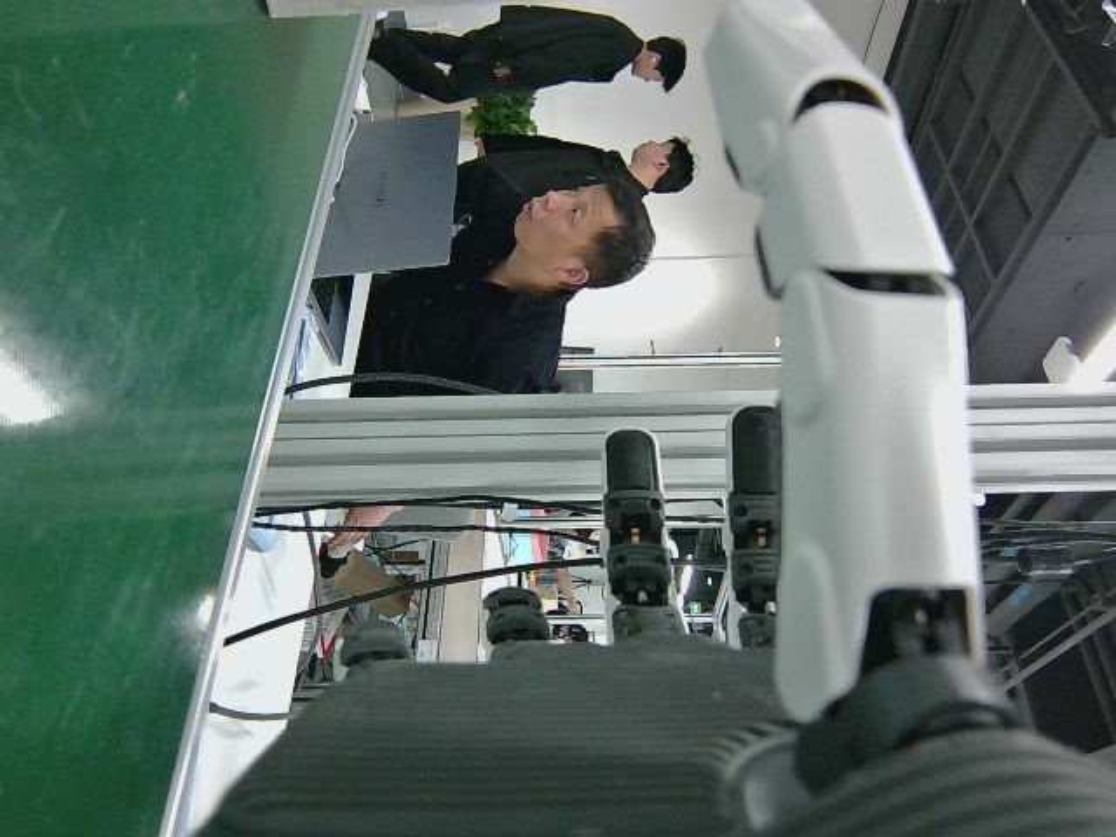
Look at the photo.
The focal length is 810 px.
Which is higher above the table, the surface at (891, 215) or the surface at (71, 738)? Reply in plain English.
Of the surface at (891, 215) and the surface at (71, 738), the surface at (891, 215) is higher.
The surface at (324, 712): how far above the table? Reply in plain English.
Relative to the table, the height of the surface at (324, 712) is 0.090 metres.
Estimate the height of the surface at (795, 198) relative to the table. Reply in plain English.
The surface at (795, 198) is 0.141 metres above the table.
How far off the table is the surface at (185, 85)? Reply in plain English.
Measured up from the table, the surface at (185, 85) is at 0.000 metres.
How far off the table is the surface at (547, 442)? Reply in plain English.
Relative to the table, the height of the surface at (547, 442) is 0.105 metres.
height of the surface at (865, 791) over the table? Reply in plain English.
Measured up from the table, the surface at (865, 791) is at 0.139 metres.
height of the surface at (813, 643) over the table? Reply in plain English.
Relative to the table, the height of the surface at (813, 643) is 0.139 metres.
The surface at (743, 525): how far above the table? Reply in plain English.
Measured up from the table, the surface at (743, 525) is at 0.161 metres.
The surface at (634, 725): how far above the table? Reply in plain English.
The surface at (634, 725) is 0.123 metres above the table.
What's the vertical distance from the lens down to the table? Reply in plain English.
The lens's height over the table is 0.117 metres.
